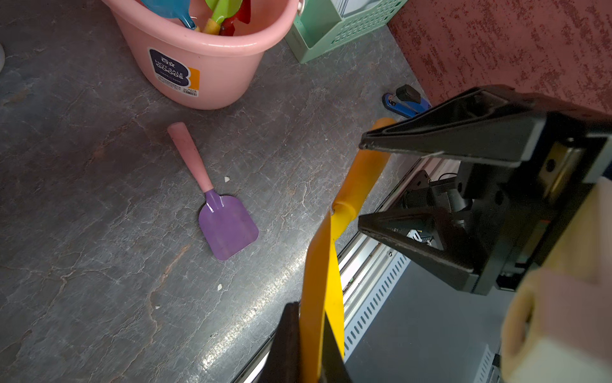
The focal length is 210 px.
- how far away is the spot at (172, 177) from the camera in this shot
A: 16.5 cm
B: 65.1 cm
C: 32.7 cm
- C
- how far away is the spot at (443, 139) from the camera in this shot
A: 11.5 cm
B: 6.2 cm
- A
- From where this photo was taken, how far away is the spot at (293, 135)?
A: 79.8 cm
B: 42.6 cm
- B
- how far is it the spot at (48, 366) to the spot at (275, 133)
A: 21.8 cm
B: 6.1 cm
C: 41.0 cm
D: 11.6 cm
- C
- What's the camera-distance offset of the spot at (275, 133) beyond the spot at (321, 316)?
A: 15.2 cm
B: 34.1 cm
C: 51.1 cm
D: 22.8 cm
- B
